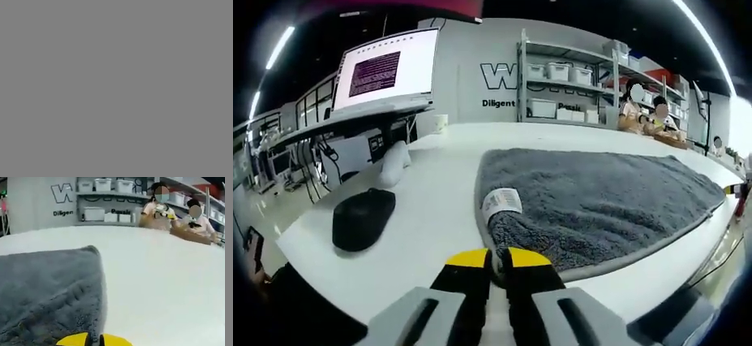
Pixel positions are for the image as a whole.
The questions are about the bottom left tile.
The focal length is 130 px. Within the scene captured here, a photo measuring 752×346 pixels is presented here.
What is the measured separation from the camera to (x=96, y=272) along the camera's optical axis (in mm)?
240

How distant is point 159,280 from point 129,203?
2849 mm

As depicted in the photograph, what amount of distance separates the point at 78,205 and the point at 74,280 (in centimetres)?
271.9

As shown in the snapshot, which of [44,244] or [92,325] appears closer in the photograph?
[92,325]

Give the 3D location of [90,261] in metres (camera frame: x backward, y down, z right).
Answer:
(-0.287, 0.001, -0.051)

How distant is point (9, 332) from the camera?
87 millimetres

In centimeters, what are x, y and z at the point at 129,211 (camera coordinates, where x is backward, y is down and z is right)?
(-276.4, -117.1, 43.9)

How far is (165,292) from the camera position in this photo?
19.5 centimetres

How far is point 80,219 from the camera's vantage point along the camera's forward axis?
2.555 meters

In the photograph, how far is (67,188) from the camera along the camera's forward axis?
2.353 metres

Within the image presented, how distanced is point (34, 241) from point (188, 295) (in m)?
0.637

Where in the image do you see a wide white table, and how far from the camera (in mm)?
(179, 283), 227 mm

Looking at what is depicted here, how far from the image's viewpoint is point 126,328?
0.124 meters

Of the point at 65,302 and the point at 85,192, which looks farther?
the point at 85,192

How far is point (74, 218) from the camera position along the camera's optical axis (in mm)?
2641

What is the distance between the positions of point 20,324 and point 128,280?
0.186 metres

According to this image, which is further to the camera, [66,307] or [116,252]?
[116,252]

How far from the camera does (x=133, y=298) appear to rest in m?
0.178
